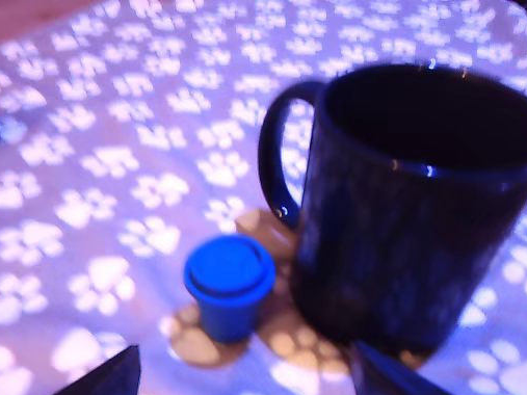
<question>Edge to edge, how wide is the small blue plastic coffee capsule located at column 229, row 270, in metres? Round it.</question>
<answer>0.03 metres</answer>
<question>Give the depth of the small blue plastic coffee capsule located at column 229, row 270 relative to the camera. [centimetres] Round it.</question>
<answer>18 centimetres</answer>
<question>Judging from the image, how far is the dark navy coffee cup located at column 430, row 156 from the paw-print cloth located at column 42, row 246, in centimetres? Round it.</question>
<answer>19 centimetres</answer>
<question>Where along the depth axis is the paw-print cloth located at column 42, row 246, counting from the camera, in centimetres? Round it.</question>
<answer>25 centimetres</answer>
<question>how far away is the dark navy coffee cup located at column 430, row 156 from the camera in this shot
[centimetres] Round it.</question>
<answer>21 centimetres</answer>
